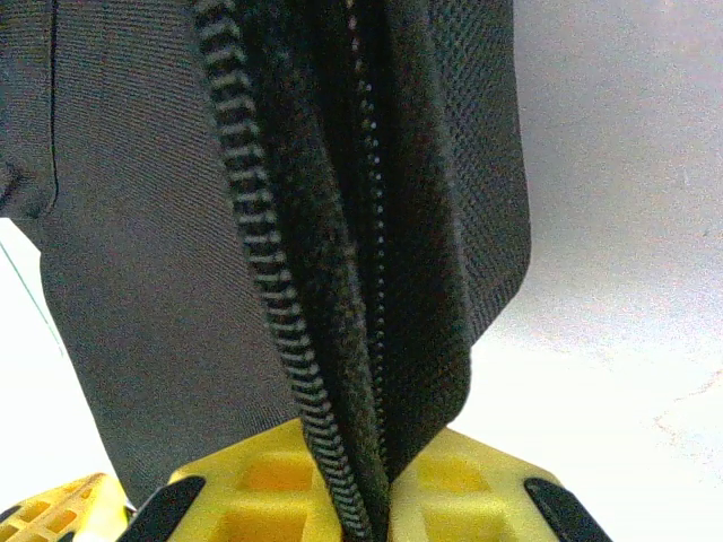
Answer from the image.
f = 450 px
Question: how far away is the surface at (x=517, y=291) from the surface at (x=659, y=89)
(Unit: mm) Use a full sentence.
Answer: The distance from the surface at (x=659, y=89) to the surface at (x=517, y=291) is 53 mm.

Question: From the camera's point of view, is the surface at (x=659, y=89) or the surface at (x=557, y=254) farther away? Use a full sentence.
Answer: Of the two, the surface at (x=557, y=254) and the surface at (x=659, y=89), the farther is the surface at (x=557, y=254).

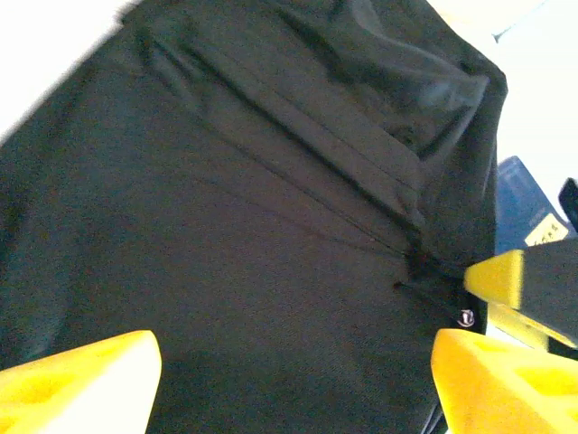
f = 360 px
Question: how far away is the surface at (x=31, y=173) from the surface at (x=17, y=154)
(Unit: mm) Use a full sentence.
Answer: The distance from the surface at (x=17, y=154) to the surface at (x=31, y=173) is 13 mm.

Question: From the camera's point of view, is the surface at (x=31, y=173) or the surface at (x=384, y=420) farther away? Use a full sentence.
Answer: Of the two, the surface at (x=384, y=420) and the surface at (x=31, y=173), the farther is the surface at (x=384, y=420).

